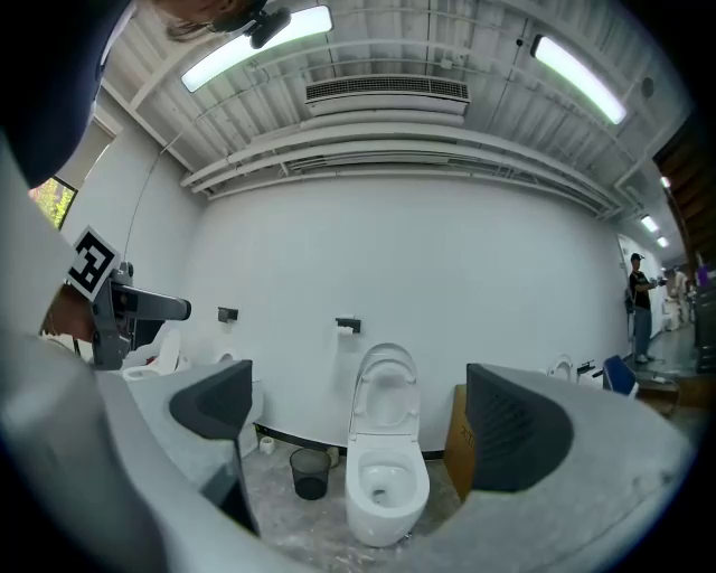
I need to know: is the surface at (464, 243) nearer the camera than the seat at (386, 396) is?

no

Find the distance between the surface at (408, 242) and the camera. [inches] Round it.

51 inches

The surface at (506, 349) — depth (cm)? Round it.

100 centimetres

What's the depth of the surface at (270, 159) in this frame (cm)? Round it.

130 centimetres

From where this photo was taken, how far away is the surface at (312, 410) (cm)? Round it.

109 centimetres

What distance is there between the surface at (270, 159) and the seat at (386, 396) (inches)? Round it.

84 inches

